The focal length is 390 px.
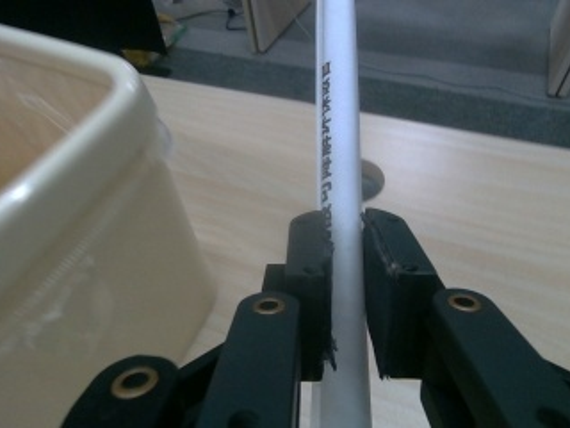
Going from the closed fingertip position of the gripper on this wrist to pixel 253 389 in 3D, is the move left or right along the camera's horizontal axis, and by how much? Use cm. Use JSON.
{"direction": "left", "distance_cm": 2.0}

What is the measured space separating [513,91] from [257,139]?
4.449ft

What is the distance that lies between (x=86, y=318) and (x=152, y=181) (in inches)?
2.18

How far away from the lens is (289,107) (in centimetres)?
36.8

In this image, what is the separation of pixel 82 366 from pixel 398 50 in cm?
168.6

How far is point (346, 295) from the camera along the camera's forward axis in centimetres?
8.7

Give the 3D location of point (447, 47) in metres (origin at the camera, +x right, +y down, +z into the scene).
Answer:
(0.674, -0.688, 1.553)

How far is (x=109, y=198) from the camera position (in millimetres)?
136

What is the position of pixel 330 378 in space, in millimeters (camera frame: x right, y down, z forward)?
(10, 35, 81)

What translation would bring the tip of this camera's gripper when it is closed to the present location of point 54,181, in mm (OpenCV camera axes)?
(-81, -16, 3)

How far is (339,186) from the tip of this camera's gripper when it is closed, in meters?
0.02

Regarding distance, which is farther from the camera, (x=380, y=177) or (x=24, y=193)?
(x=380, y=177)

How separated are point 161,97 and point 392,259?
14.88 inches

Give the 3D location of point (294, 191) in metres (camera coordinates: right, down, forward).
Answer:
(0.008, -0.017, 0.297)

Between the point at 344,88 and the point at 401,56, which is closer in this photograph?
the point at 344,88

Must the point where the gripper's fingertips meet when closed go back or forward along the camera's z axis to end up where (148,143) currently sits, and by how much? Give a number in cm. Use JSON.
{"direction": "forward", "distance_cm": 3.5}

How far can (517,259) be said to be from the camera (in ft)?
0.78

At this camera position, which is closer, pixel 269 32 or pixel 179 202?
pixel 179 202

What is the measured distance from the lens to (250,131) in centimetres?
35.0

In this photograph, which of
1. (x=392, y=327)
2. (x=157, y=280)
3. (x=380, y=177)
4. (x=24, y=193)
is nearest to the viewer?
(x=392, y=327)

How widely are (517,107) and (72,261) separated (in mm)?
1491

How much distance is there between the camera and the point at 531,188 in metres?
0.27

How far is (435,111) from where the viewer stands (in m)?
1.31

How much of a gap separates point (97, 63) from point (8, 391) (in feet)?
0.38

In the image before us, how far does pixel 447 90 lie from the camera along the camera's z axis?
4.513 ft

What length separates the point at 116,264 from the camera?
14.9 cm

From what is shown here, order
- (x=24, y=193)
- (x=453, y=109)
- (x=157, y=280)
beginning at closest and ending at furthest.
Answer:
(x=24, y=193) < (x=157, y=280) < (x=453, y=109)
